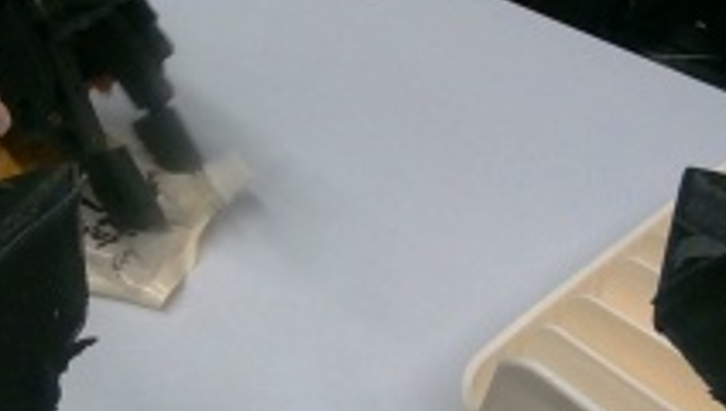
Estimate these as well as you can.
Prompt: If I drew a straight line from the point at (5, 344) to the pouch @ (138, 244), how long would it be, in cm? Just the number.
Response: 24.7

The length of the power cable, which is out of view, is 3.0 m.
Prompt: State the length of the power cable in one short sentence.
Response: The power cable is 3.0 m long.

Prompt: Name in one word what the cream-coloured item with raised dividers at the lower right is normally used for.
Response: Storage

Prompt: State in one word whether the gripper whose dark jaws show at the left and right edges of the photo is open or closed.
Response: Open

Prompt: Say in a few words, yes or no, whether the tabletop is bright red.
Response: No, it's pale grey.

